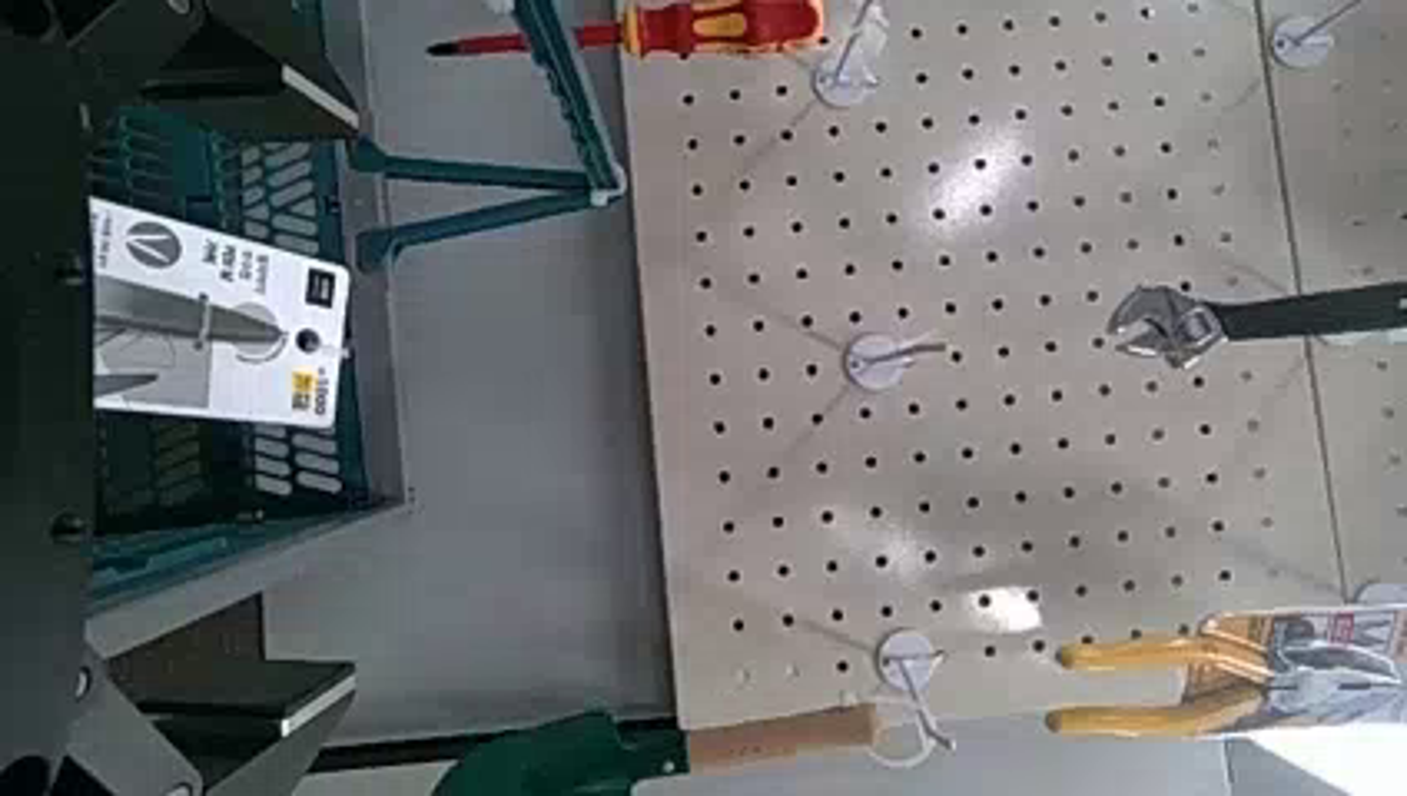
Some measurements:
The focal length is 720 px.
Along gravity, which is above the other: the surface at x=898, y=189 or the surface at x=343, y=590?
The surface at x=898, y=189.
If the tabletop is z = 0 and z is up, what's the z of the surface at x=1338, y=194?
2.6 centimeters.
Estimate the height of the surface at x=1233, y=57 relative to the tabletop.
2.7 centimeters.
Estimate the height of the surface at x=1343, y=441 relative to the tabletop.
2.5 centimeters.
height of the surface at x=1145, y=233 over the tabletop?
2.7 centimeters.
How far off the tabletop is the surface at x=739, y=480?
2.9 centimeters.
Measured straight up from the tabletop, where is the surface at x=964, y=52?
2.8 centimeters.
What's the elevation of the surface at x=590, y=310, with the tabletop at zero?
0.0 centimeters.
